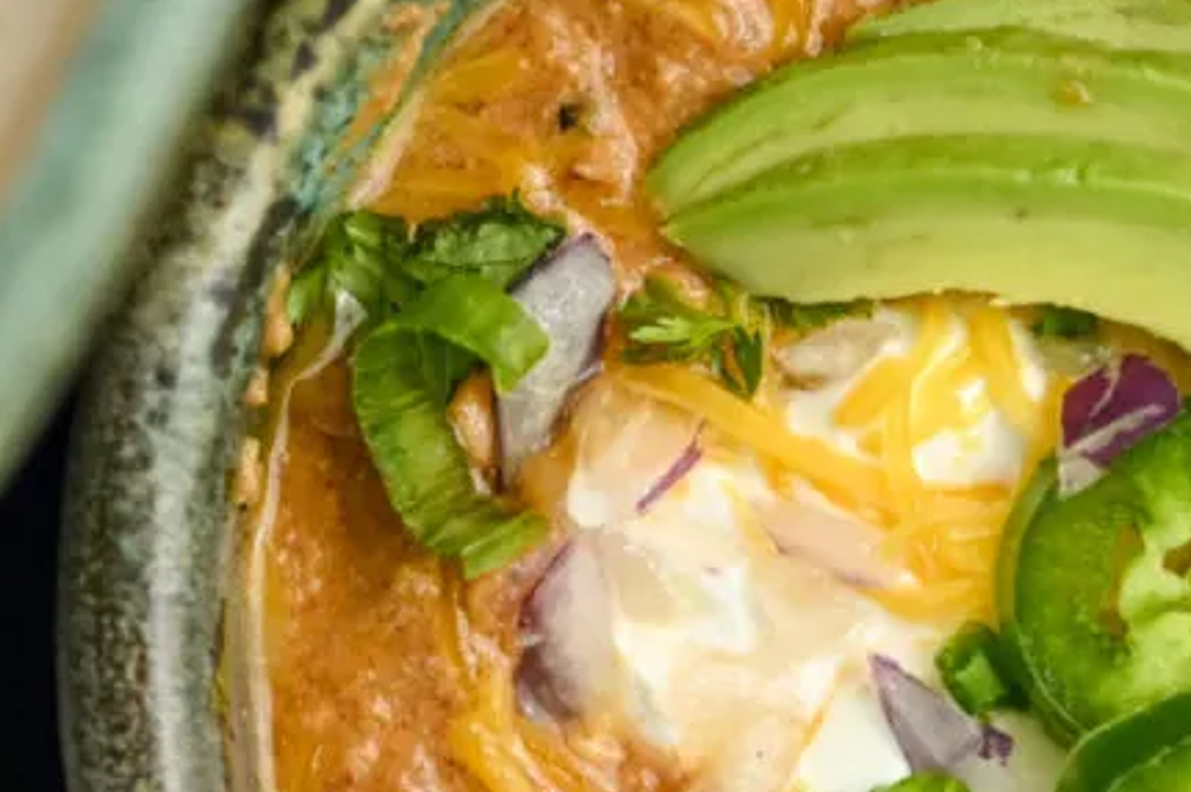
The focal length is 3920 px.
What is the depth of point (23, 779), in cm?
32.1
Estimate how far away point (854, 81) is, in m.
0.263
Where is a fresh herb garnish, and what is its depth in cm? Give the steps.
Position in the image: (430, 355)
Edges: (400, 222), (463, 574)
Size in the image = sqrt((463 - 400)^2 + (574 - 222)^2) = 358 px
True size: about 2.4 cm
Distance = focal length * true size / size in the image = 3920 * 2.4 / 358 = 26.3 cm
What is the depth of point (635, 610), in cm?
27.1
